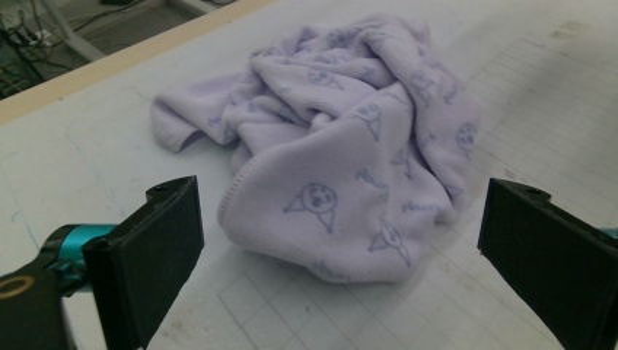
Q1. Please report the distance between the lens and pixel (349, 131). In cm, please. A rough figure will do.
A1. approx. 18 cm

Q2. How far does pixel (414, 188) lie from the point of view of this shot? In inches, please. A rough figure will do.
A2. approx. 8 in

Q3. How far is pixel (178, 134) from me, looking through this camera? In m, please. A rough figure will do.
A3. approx. 0.25 m

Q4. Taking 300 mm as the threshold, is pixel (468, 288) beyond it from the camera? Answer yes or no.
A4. no

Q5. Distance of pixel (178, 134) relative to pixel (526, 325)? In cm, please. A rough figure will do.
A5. approx. 27 cm

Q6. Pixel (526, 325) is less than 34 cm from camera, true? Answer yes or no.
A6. yes

